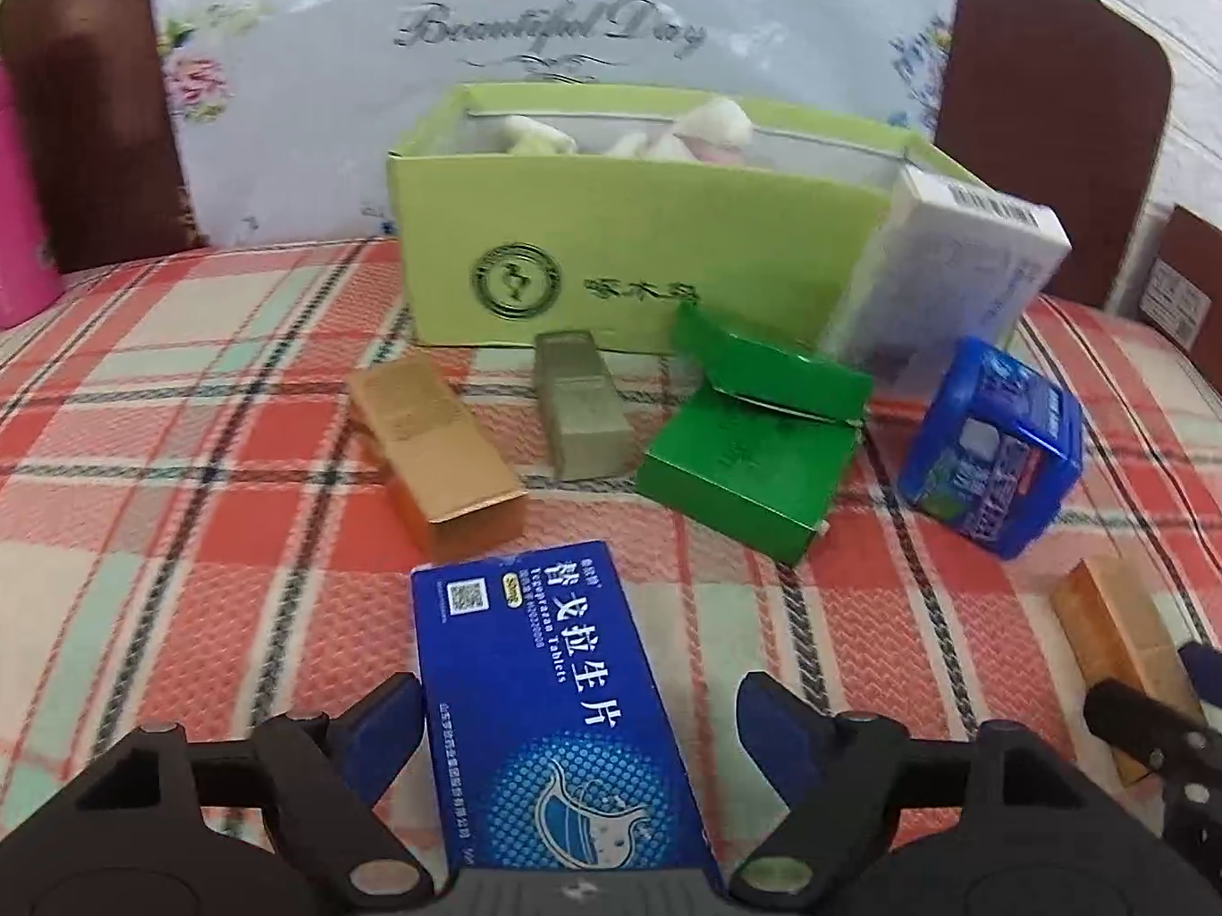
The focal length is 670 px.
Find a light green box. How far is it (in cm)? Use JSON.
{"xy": [634, 257], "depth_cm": 24.3}
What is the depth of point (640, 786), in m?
0.124
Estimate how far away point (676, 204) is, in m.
0.224
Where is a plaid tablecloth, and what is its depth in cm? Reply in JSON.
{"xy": [169, 490], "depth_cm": 21.6}
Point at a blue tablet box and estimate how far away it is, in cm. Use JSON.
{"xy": [553, 722], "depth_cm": 13.5}
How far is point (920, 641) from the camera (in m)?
0.185
